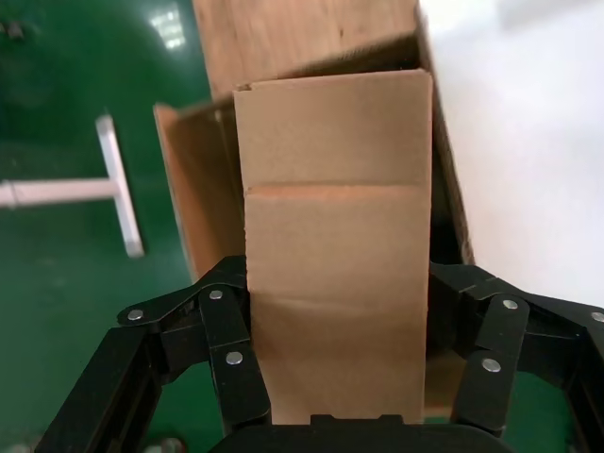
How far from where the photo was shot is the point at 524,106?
51.1 cm

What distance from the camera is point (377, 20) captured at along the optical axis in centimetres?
53.1

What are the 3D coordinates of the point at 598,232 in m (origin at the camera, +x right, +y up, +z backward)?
(0.379, -0.008, -0.521)

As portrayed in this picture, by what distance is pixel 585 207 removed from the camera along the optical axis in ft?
1.701

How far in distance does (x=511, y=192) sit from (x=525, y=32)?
0.194 m

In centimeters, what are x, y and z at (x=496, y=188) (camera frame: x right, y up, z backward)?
(25.8, 5.1, -54.3)

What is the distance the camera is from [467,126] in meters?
0.536

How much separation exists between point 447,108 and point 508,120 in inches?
2.98

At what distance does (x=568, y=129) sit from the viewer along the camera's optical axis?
50.4 centimetres

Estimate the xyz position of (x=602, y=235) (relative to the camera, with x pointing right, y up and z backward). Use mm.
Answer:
(384, -12, -520)

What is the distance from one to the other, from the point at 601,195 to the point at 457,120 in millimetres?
201

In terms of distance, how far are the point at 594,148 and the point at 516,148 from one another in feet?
0.284

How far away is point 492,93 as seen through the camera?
20.40 inches

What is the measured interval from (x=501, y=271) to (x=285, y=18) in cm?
45.8

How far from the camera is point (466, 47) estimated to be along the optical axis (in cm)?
51.4

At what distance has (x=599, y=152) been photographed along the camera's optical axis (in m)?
0.500

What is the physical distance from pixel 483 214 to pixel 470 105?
14.6cm

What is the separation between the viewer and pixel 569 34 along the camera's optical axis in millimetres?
480
